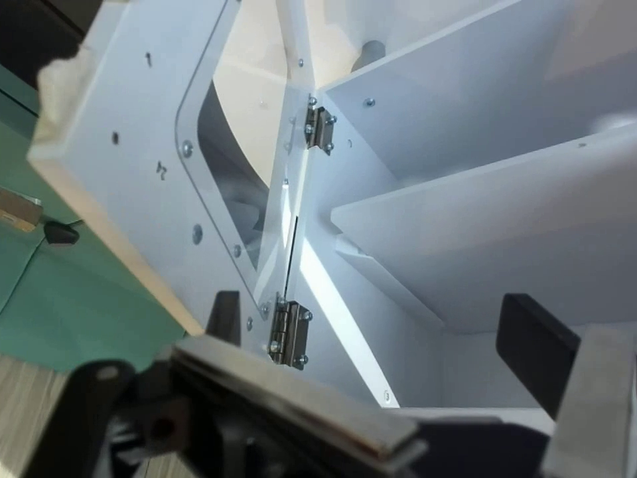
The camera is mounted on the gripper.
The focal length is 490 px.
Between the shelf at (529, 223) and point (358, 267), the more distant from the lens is point (358, 267).
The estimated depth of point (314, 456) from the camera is 8 centimeters.
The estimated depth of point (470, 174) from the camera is 32 centimeters.
